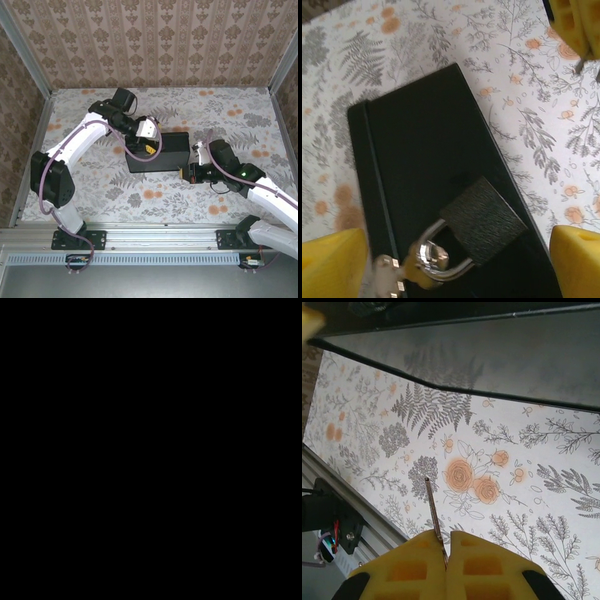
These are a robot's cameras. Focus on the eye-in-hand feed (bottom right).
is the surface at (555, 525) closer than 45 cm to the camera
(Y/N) Y
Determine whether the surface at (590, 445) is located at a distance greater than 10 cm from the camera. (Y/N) Y
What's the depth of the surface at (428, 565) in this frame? 6.8 cm
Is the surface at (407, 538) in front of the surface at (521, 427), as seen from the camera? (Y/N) N
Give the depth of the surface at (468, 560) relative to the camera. 7.1 cm
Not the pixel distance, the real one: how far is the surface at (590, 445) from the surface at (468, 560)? 18.5 cm
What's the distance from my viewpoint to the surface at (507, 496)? 25.4 cm
